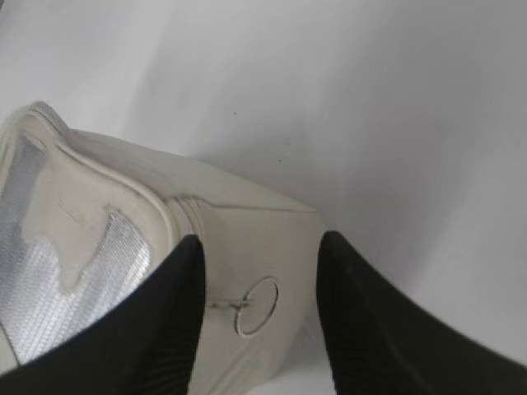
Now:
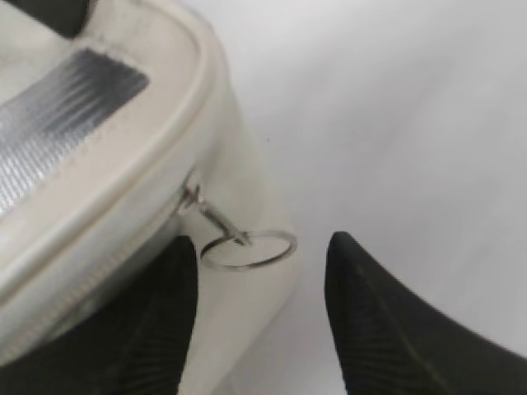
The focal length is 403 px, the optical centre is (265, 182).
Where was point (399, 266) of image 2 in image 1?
[436, 227]
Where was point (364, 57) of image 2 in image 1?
[375, 43]
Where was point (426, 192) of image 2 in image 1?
[449, 160]
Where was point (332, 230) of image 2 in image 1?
[379, 208]
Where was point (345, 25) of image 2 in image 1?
[352, 16]
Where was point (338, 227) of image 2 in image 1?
[383, 204]
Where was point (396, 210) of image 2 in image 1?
[426, 181]
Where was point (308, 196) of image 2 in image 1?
[354, 183]
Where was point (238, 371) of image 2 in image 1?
hidden
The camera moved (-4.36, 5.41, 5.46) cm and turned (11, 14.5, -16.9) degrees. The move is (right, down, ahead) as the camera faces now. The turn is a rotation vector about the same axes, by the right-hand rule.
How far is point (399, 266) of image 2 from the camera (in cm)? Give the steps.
Match in image 1: (436, 227)
Lens distortion: small
Without the rotation = (436, 227) rotated by (-11, -14.5, 16.9) degrees = (301, 335)
Parallax in x = 301 - 399 = -98 px
Pixels from centre = 301 - 265 = 36 px
Depth = (focal length * move right - pixels from centre * move ahead) / parallax = (403 * (-4.36) - 36 * 5.46) / (-98) = (-1757.08 - 196.56) / (-98) = -1953.64 / (-98) = 19.9 cm
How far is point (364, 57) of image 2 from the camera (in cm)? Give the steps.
Match in image 1: (375, 43)
Lens distortion: small
Without the rotation = (375, 43) rotated by (-11, -14.5, 16.9) degrees = (291, 149)
Parallax in y = 149 - 57 = 92 px
Pixels from centre = 149 - 182 = -33 px
Depth = (focal length * move down - pixels from centre * move ahead) / parallax = (403 * 5.41 - (-33) * 5.46) / 92 = (2180.23 - (-180.18)) / 92 = 2360.41 / 92 = 25.7 cm
